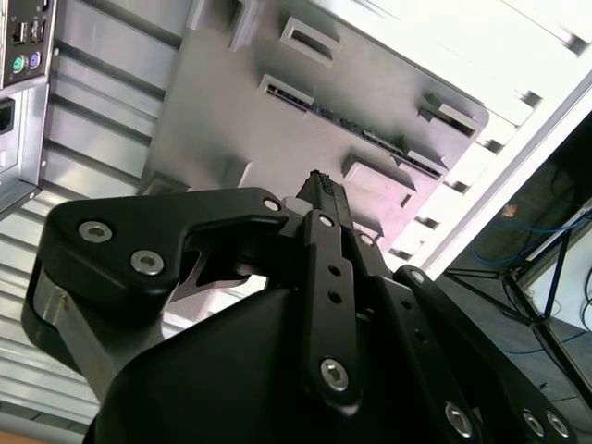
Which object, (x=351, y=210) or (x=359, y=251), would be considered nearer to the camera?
(x=359, y=251)

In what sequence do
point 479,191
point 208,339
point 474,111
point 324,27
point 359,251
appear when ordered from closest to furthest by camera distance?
point 208,339
point 359,251
point 324,27
point 474,111
point 479,191

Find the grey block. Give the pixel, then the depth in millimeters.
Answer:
[223,111], 268 millimeters

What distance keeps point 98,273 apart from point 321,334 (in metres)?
0.045

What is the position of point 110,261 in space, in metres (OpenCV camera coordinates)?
(-0.036, 0.008, 0.072)

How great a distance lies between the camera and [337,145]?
0.909 feet

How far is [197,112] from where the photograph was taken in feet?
0.883

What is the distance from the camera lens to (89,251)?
71 mm

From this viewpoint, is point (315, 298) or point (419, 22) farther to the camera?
point (419, 22)

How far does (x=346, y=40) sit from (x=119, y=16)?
15.3cm

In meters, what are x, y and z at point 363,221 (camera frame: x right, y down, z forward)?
(0.058, 0.002, 0.310)

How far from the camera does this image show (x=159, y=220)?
0.089 metres

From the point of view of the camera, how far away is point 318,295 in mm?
84

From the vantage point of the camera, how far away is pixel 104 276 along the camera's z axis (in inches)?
2.73

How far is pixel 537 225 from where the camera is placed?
4.097 ft

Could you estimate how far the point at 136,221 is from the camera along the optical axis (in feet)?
0.278

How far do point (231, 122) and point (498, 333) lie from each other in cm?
168.0

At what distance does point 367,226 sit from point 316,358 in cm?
24.8
